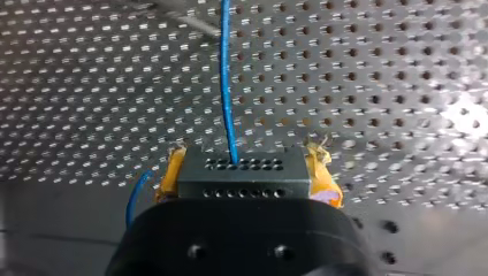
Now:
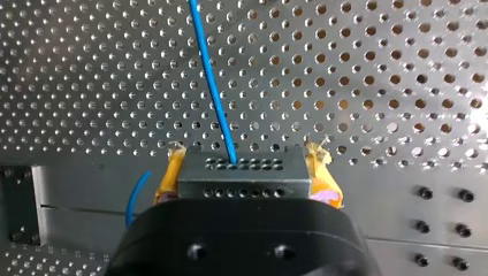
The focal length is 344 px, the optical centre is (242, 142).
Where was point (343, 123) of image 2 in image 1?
hidden
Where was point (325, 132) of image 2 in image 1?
hidden
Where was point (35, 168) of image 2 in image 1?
out of view
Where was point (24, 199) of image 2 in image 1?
out of view
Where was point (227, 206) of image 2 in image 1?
on the gripper
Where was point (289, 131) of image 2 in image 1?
hidden
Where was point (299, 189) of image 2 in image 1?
on the gripper
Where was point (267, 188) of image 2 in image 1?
on the gripper
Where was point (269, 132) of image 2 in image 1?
hidden
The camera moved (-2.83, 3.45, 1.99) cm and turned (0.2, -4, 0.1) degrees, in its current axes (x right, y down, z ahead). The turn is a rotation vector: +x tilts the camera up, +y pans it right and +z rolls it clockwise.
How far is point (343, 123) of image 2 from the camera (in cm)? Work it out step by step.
In image 1: hidden, so can't triangulate
Depth ≈ 30.3 cm
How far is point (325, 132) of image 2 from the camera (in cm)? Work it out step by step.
In image 1: hidden, so can't triangulate
Depth ≈ 30.8 cm
